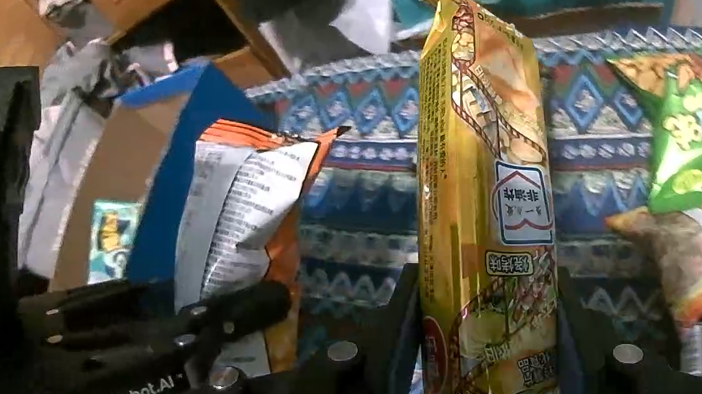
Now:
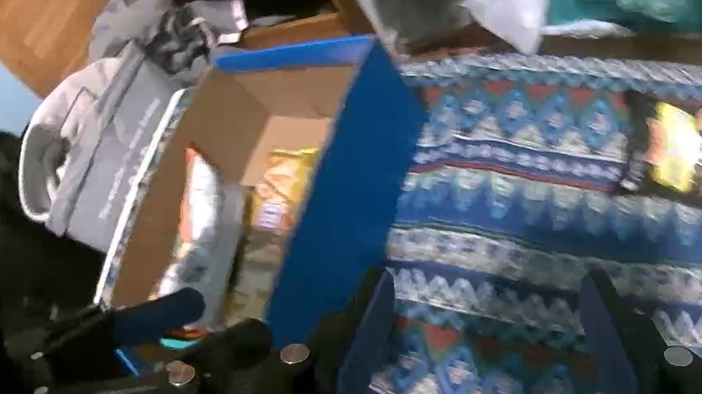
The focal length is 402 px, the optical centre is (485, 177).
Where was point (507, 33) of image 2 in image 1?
[365, 42]
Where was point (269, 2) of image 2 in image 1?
[195, 43]
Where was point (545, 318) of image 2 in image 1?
[351, 294]
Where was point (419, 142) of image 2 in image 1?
hidden
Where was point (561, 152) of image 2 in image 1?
[373, 140]
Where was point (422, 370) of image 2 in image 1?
hidden
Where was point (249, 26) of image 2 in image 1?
[180, 67]
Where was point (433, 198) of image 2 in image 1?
hidden
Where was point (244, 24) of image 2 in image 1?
[174, 66]
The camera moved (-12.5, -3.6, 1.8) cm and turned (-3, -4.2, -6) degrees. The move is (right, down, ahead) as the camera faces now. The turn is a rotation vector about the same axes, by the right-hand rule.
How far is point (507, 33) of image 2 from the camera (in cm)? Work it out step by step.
In image 1: (365, 42)
Lens distortion: too large to triangulate
Estimated depth ≈ 46.9 cm
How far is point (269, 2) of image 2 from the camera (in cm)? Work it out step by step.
In image 1: (195, 43)
Lens distortion: too large to triangulate
Estimated depth ≈ 90.2 cm
